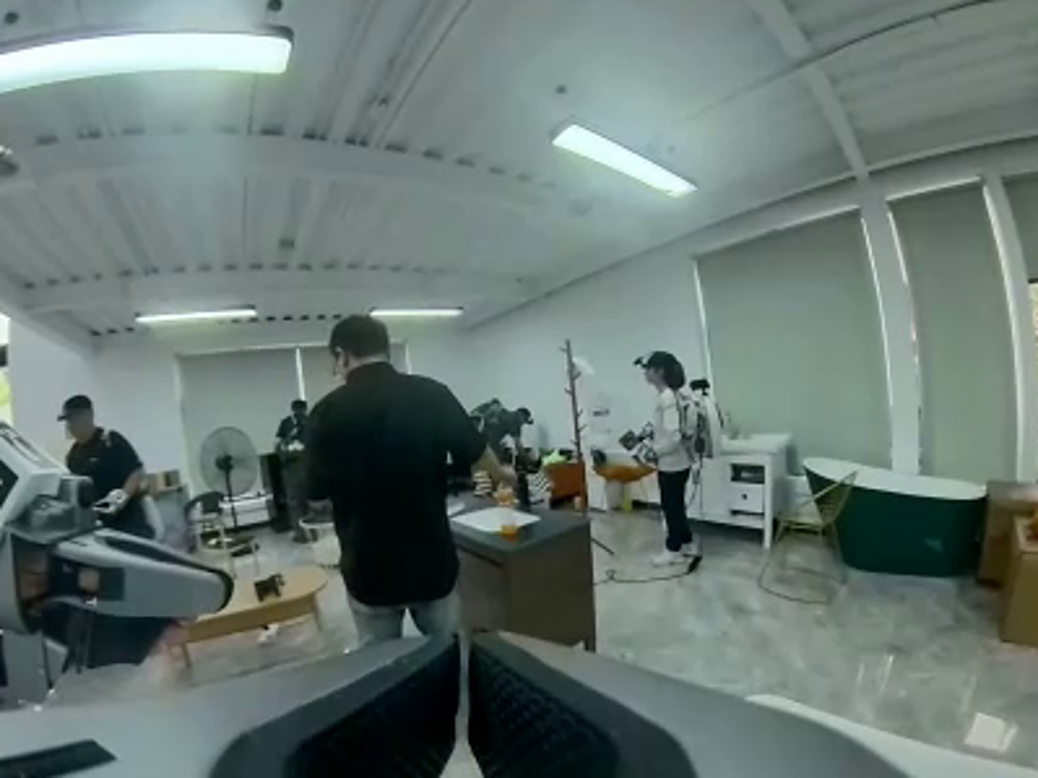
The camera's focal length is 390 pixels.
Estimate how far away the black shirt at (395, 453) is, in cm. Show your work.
Real size ≈ 70.4 cm
Edges: (395, 370), (395, 604)
Size in the image = 604 - 370 = 234 px
Distance = focal length × real size / size in the image = 390 × 70.4 / 234 = 117.3 cm
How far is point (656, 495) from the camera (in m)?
3.98
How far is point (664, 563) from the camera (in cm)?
269.4
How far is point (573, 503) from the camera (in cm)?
415.7
